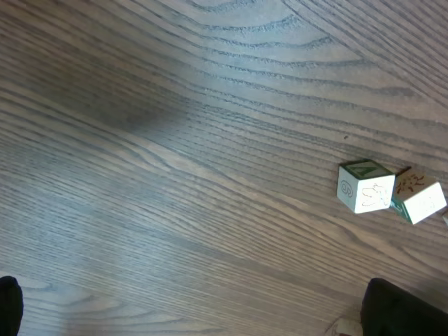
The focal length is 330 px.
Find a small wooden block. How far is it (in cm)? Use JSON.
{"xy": [418, 201], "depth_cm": 26.0}
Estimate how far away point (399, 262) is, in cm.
33.2
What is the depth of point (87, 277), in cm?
29.4
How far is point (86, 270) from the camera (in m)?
0.290
